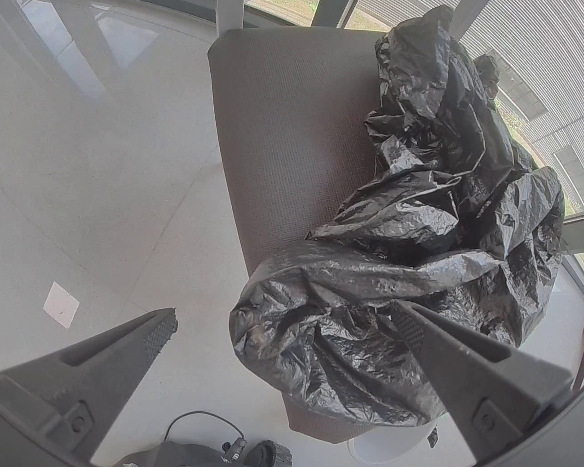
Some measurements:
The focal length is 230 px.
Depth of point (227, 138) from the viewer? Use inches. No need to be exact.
6
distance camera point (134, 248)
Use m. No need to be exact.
0.51
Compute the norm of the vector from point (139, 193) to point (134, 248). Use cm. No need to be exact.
14
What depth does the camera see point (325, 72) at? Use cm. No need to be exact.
17
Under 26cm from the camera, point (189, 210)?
no
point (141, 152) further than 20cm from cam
yes
